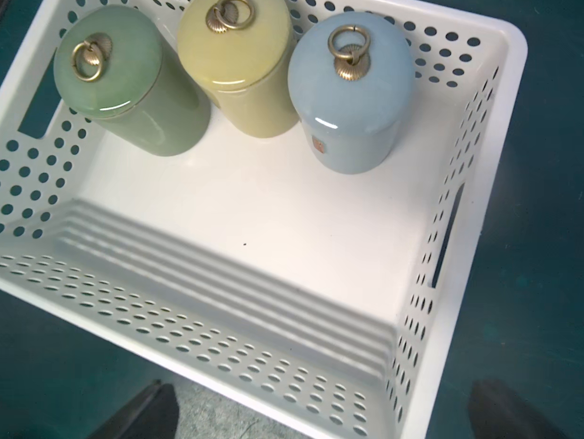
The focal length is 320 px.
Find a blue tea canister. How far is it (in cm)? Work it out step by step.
Pixel: (350, 67)
Opposite edges: (295, 109), (414, 75)
Apparent span = sqrt((414 - 295)^2 + (109 - 75)^2) = 124 px
Actual span: about 7.4 cm
Distance = focal length * actual span / apparent span = 320 * 7.4 / 124 = 19.1 cm
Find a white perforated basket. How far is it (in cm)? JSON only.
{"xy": [268, 272], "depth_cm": 27.3}
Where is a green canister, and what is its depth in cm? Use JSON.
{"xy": [123, 81], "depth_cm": 20.8}
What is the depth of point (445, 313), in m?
0.184
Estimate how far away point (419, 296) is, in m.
0.231
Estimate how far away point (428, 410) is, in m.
0.178
